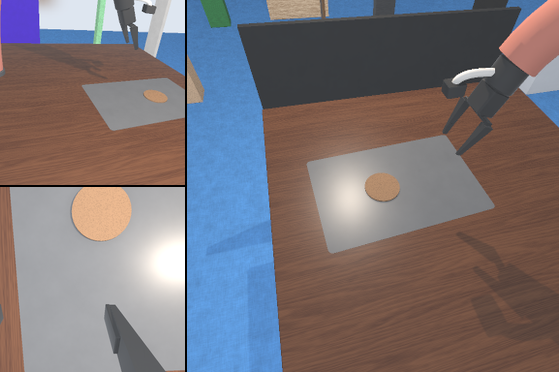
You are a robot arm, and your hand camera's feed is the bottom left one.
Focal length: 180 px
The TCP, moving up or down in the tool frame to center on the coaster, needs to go 34 mm up.
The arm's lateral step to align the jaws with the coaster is 61 mm right.
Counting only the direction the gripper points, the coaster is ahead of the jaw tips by 216 mm.
